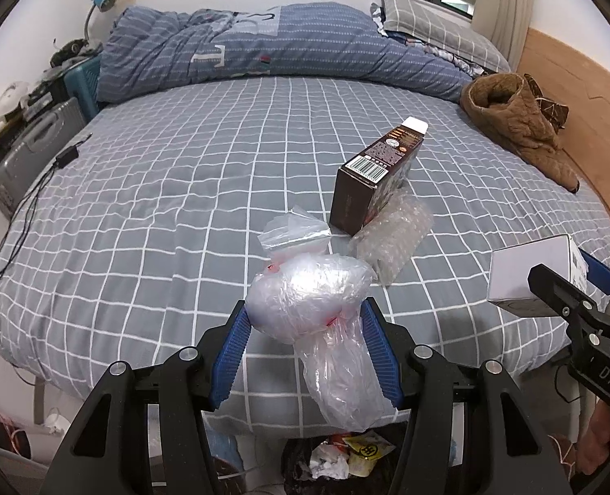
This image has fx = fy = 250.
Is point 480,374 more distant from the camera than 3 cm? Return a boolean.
true
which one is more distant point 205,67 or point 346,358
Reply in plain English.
Farther: point 205,67
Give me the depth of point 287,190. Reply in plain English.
Roughly 34.7 cm from the viewpoint.
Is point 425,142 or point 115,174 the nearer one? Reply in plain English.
Point 115,174 sits closer.
